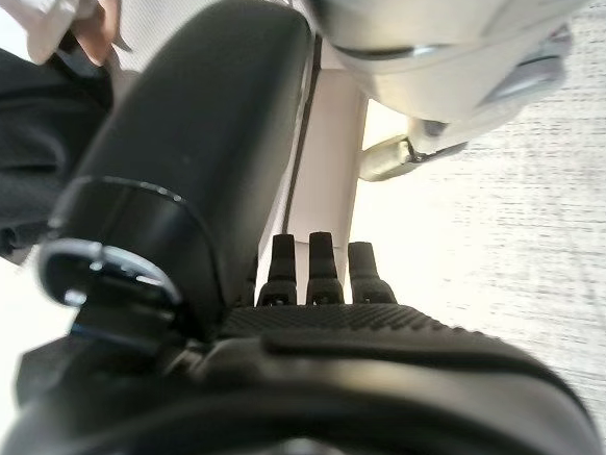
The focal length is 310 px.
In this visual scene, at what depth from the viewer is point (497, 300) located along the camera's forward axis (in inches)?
24.40

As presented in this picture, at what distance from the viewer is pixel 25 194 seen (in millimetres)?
214

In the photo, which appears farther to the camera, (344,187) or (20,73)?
(344,187)

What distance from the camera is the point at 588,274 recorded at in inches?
22.39

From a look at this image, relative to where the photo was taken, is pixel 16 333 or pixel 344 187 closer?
pixel 16 333

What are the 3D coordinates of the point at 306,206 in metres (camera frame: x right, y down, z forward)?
(0.005, -0.030, 0.455)

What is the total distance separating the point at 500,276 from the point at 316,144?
0.44 metres

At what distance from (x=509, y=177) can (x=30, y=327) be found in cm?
72.8

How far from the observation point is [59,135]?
219mm

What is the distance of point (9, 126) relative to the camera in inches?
8.03

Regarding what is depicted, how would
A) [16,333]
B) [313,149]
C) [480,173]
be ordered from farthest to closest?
[480,173]
[313,149]
[16,333]

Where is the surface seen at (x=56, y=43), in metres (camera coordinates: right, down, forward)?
(-0.184, -0.138, 0.220)

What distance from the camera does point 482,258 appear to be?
617mm

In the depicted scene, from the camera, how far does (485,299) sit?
626 mm

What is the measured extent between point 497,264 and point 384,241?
20.1 centimetres

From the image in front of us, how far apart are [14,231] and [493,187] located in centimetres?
68.1

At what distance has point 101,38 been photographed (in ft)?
0.81

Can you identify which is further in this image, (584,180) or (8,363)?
(584,180)

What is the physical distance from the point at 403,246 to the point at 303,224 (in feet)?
0.94

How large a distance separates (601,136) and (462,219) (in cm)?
23.8

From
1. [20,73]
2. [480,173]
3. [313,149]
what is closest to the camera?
[20,73]

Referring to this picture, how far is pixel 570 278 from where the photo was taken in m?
0.58

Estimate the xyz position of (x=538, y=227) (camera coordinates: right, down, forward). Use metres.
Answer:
(0.411, 0.000, 0.581)
